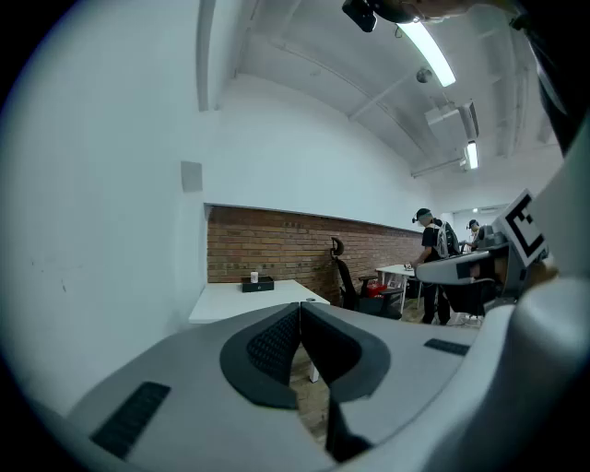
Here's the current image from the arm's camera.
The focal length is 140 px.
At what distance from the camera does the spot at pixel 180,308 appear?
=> 758 millimetres
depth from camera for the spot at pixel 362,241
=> 1831 millimetres
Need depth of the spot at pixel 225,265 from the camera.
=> 1118 millimetres
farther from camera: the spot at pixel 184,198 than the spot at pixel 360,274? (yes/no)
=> no
